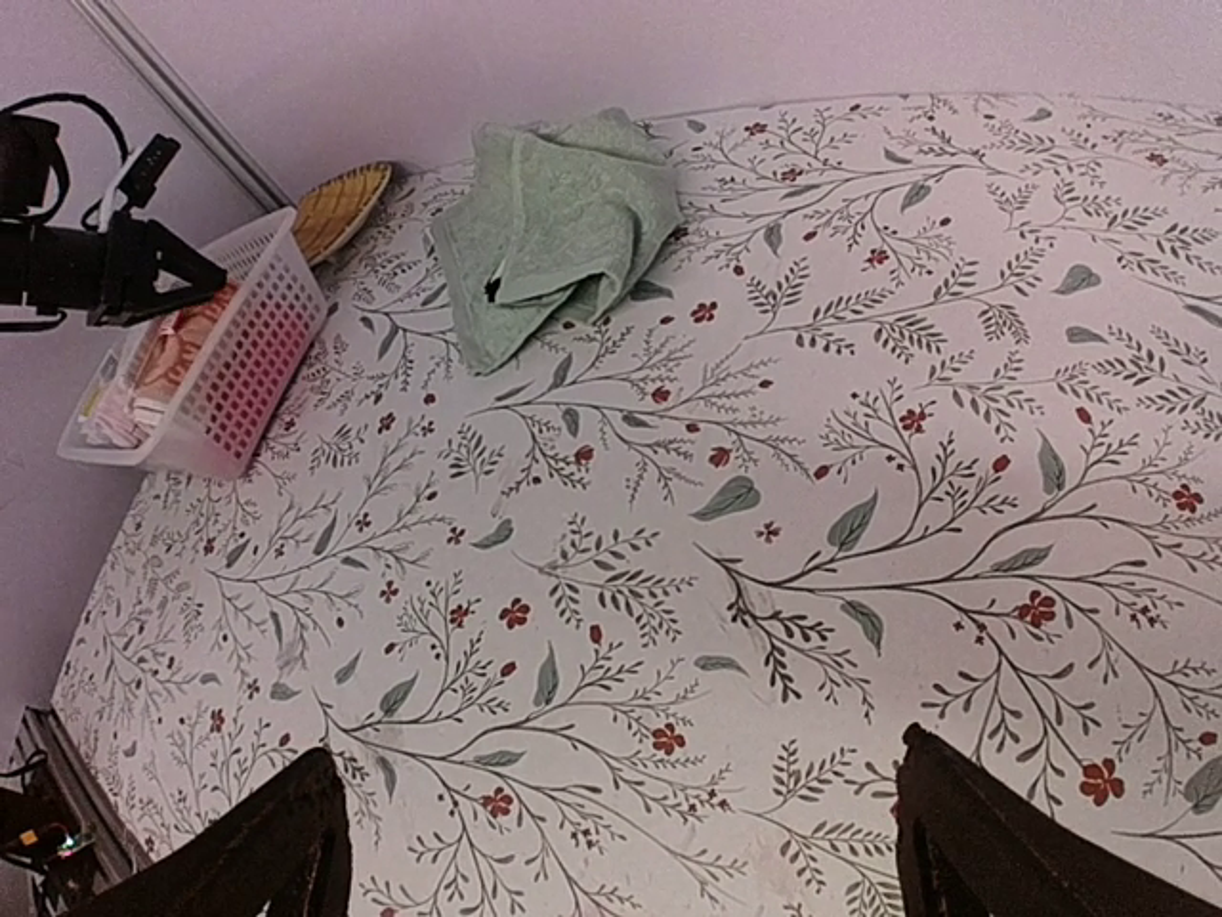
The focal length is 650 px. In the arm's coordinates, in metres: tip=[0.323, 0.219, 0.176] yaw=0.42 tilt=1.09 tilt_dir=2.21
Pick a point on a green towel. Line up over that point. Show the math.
Green towel: pixel (569, 209)
Going straight down, the gripper lands at: (792, 811)
Error right in the picture ≈ -0.080 m
Error up in the picture ≈ 0.362 m
Picture right, in the arm's axes = (cos(yaw), sin(yaw)) = (cos(0.42), sin(0.42)) = (0.913, 0.408)
Picture up, in the arm's axes = (-sin(yaw), cos(yaw)) = (-0.408, 0.913)
Move = error right × picture right + error up × picture up = -0.080 × (0.913, 0.408) + 0.362 × (-0.408, 0.913) = (-0.221, 0.298) m
Goal = tip + move = (0.323, 0.219) + (-0.221, 0.298) = (0.102, 0.517) m
Length of the move = √((-0.221)² + 0.298²) = 0.371 m
Lined up before moving (within 0.02 m)? 0.371 ≥ 0.02, so no
